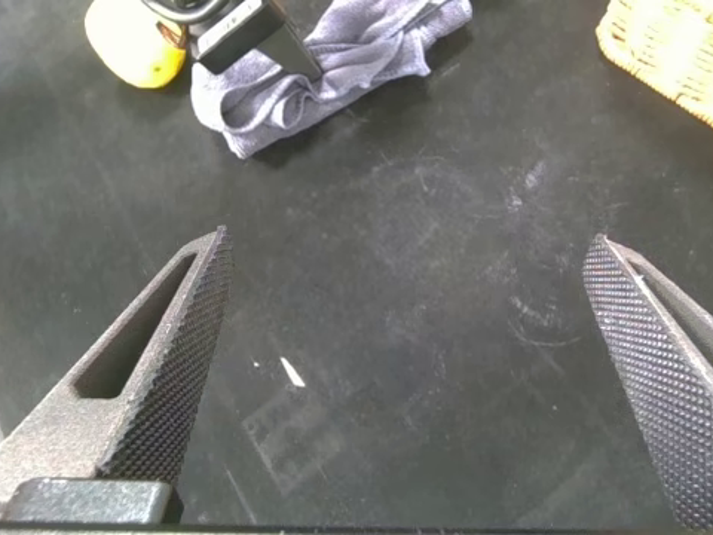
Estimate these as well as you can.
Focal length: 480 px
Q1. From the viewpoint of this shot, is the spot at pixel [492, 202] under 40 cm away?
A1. Yes.

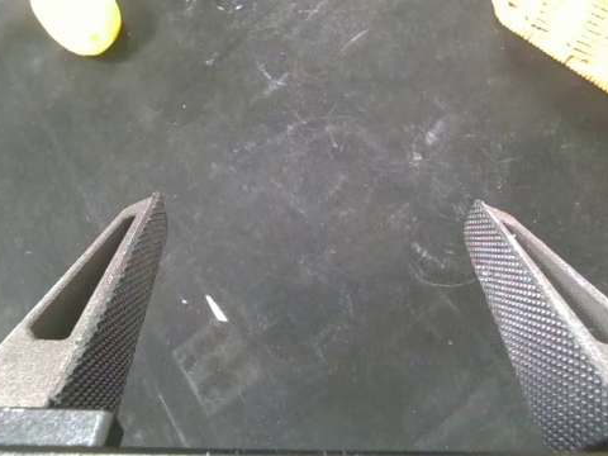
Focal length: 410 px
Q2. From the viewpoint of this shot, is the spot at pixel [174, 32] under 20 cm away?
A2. No.

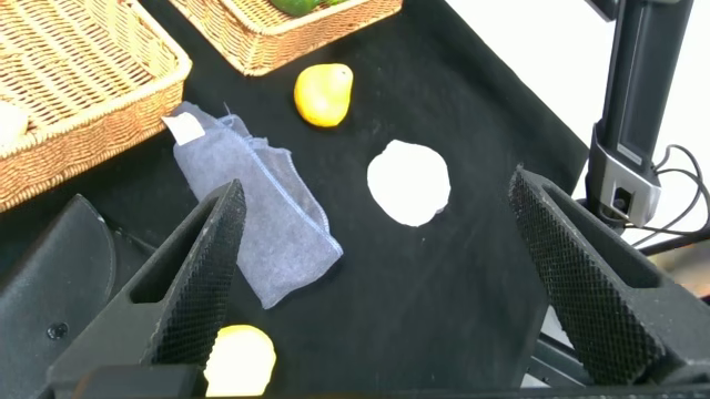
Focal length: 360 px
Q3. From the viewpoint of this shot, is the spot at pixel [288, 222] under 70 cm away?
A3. Yes.

